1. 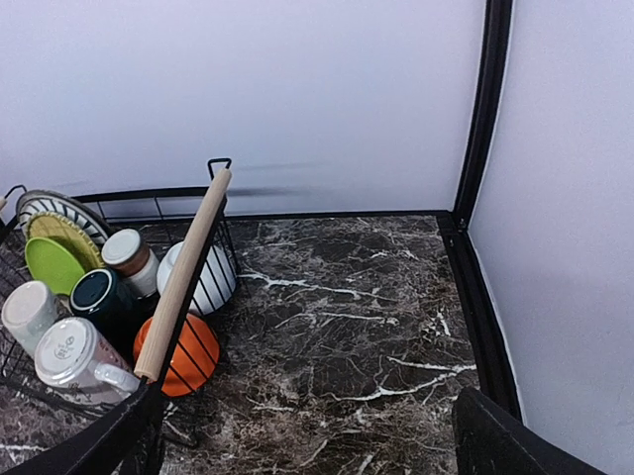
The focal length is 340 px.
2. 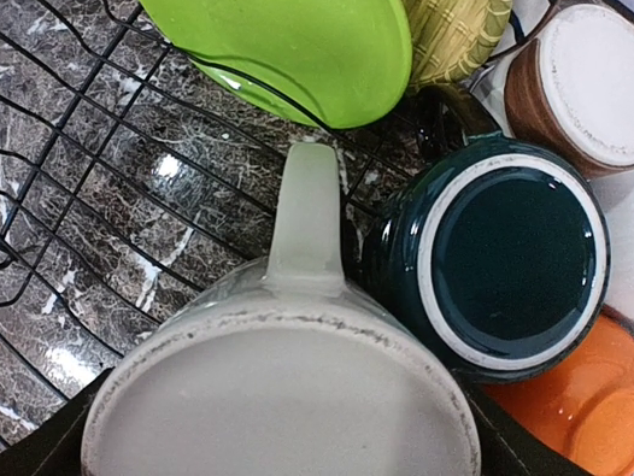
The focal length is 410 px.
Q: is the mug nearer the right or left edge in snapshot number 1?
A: left
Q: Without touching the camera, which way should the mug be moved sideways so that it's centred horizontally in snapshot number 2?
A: left
